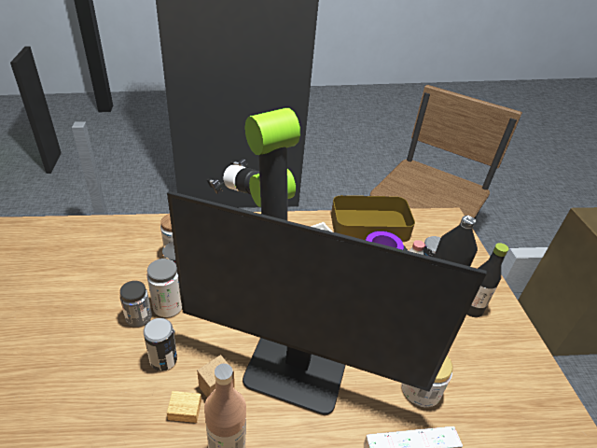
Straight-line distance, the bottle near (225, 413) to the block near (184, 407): 233 mm.
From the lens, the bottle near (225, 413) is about 799 mm away.
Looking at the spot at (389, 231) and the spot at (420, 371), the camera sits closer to the spot at (420, 371).
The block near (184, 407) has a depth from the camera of 987 mm.
